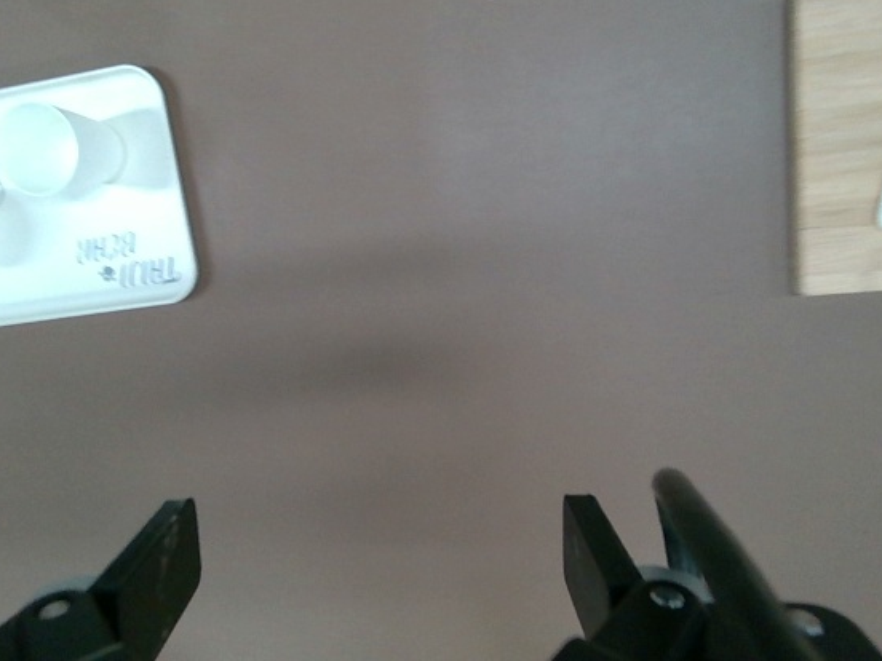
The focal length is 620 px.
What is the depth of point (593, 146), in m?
0.517
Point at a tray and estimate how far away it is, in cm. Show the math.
Position in the image: (131, 270)
Edge pixels: (16, 86), (60, 318)
Apparent size = sqrt((60 - 16)^2 + (318 - 86)^2) = 236 px
Physical size ≈ 22.4 cm
Distance = focal length * physical size / apparent size = 620 * 22.4 / 236 = 58.8 cm
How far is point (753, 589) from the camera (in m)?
0.096
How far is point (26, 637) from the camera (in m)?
0.097
